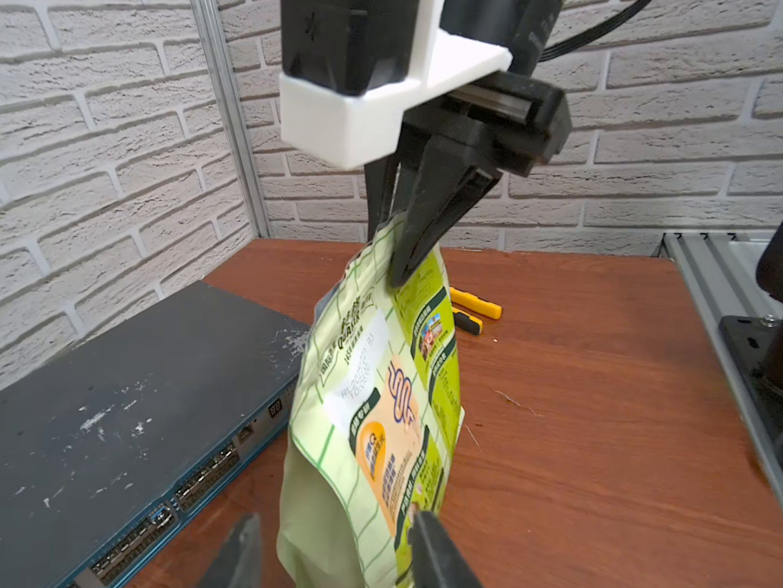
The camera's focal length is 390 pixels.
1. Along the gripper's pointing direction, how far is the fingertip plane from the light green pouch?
8.9 centimetres
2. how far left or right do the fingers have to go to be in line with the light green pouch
right: 1.8 centimetres
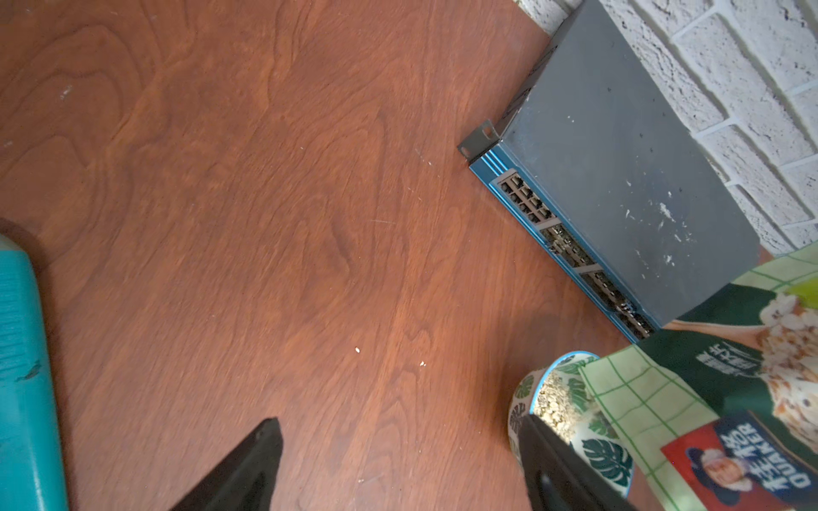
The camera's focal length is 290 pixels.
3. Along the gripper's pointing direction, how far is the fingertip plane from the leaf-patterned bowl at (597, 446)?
9.0 centimetres
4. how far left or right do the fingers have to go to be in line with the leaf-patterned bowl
right: 16.7 centimetres
